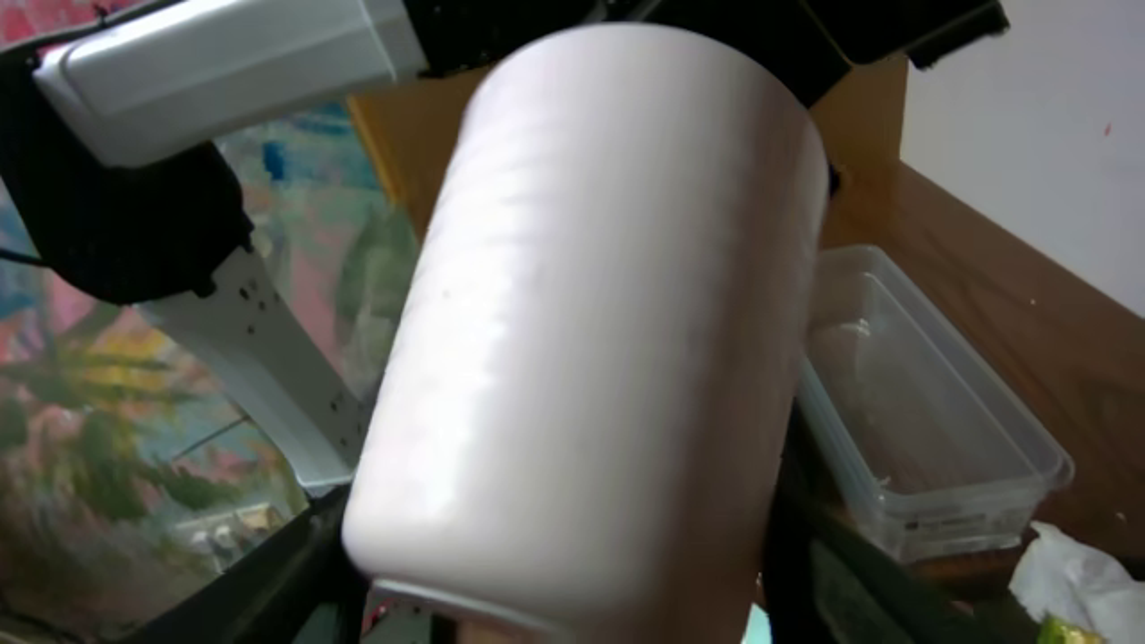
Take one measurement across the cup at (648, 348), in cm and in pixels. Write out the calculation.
Physical size ≈ 5.7 cm
Edges: (414, 284), (792, 387)
Size in the image = √((792 − 414)² + (387 − 284)²) = 392 px
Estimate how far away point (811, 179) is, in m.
0.08
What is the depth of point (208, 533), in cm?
133.4
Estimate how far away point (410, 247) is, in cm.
100.4
